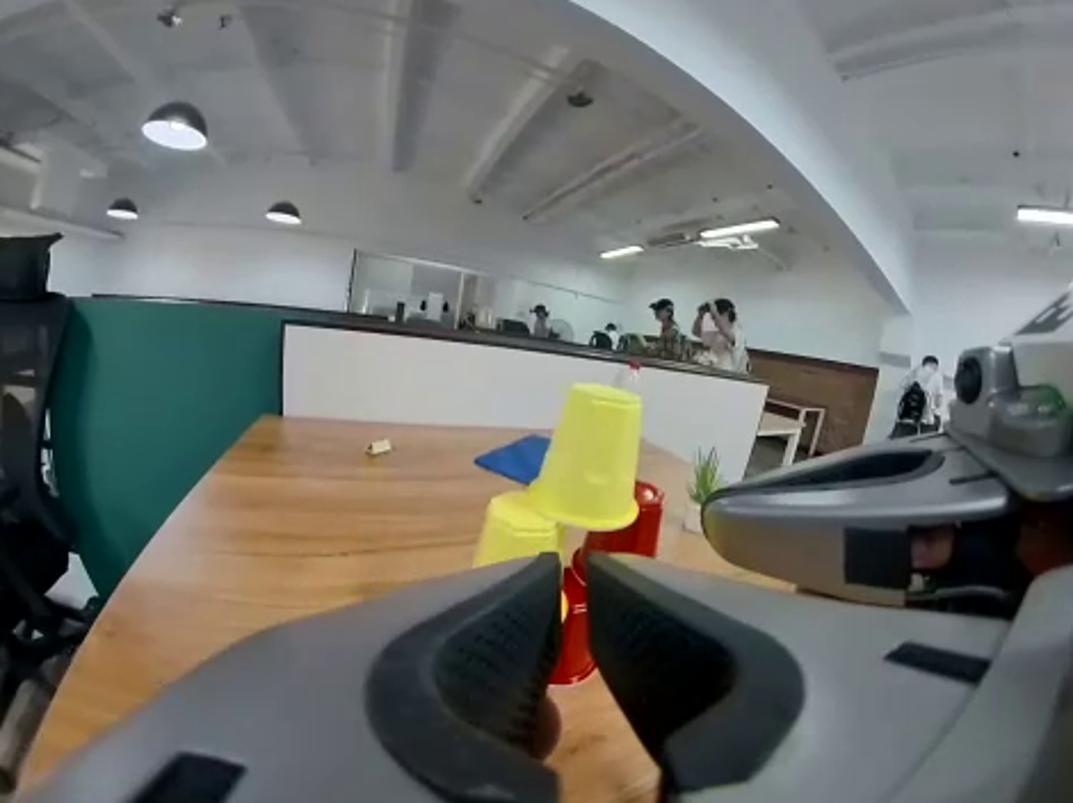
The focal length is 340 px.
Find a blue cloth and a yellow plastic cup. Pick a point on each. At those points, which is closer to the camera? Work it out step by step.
Blue cloth: pixel (521, 459), depth: about 66.7 cm
Yellow plastic cup: pixel (587, 480), depth: about 19.1 cm
Comparison: 19.1 < 66.7
Closer: yellow plastic cup
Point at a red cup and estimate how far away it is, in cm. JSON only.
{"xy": [576, 667], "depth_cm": 22.6}
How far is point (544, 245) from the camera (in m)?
5.39
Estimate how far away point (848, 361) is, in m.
3.64
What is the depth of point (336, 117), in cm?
294.6
